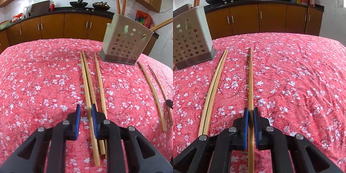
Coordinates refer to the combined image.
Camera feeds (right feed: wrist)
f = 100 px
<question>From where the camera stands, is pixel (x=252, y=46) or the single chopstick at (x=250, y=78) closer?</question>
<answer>single chopstick at (x=250, y=78)</answer>
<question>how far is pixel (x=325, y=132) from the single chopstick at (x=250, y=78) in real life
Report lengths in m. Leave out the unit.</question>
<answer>0.155</answer>
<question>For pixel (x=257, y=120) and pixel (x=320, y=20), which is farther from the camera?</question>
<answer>pixel (x=320, y=20)</answer>
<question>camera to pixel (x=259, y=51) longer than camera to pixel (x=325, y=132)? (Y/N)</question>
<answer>Y</answer>
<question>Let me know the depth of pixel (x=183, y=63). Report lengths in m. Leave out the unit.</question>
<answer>0.201</answer>
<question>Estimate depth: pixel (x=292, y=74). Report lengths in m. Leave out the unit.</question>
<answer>0.182</answer>
